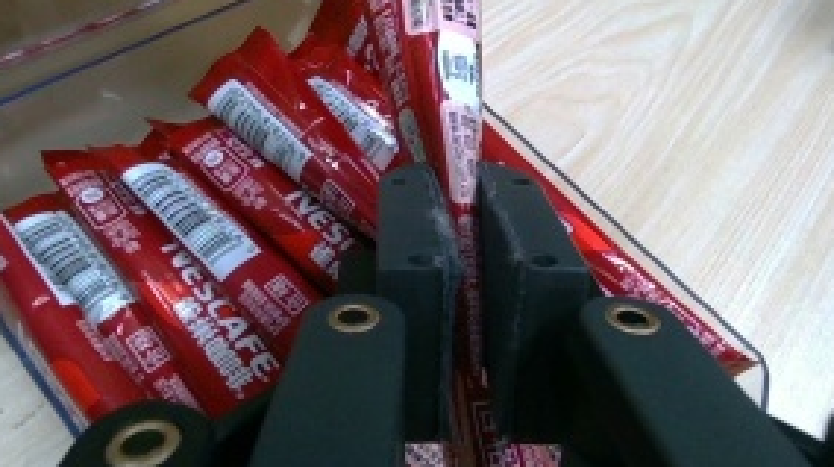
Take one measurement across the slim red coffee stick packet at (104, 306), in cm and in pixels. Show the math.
Real size ≈ 1.1 cm
Opposite edges: (87, 320), (127, 289)
Size in pixels = √((127 − 87)² + (320 − 289)²) = 51 px
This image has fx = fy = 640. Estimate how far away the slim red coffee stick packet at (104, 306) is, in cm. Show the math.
Depth = focal length × real size ÷ size in pixels = 640 × 1.1 ÷ 51 = 13.8 cm
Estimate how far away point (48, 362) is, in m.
0.124
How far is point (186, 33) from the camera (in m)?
0.163
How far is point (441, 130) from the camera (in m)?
0.101
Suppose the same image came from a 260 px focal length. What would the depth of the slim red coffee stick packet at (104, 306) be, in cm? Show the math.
Depth = focal length × real size ÷ size in pixels = 260 × 1.1 ÷ 51 = 5.6 cm
